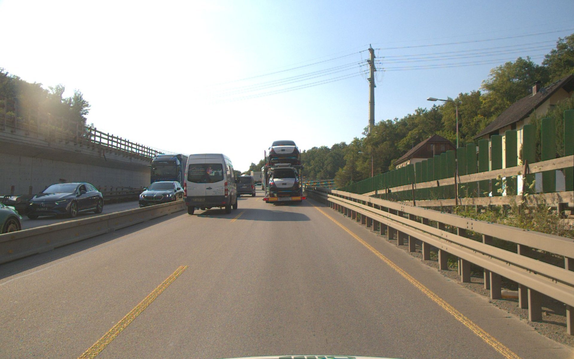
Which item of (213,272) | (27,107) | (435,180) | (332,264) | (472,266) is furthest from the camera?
(27,107)

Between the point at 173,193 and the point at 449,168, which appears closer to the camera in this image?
the point at 449,168

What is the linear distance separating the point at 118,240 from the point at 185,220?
241 inches

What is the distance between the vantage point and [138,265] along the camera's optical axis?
852 cm

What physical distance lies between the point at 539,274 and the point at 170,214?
18.7m

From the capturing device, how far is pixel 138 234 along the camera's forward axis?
14.0 meters

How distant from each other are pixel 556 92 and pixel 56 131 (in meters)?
53.6

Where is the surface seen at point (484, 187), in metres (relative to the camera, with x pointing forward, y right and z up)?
(10.47, 4.19, -0.22)

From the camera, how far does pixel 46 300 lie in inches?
240

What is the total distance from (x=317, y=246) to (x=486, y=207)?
12.7 ft

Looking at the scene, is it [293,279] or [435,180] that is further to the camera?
[435,180]

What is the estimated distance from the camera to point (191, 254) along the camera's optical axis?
987cm

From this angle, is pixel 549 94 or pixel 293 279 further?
pixel 549 94

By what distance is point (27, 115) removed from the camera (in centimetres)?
2917

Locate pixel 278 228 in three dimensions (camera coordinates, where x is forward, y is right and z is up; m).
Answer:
(15.04, -0.42, -1.54)

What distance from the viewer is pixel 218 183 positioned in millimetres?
20626

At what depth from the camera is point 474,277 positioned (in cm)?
747

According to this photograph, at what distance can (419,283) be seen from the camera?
7.13 meters

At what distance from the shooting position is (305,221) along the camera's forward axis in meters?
17.2

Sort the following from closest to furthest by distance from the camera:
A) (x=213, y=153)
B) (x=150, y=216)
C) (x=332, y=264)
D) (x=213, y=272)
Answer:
1. (x=213, y=272)
2. (x=332, y=264)
3. (x=150, y=216)
4. (x=213, y=153)

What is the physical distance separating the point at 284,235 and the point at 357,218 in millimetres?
4793

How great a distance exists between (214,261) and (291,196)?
20691 mm

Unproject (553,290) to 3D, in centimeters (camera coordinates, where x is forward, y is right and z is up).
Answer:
(483, 261, -108)
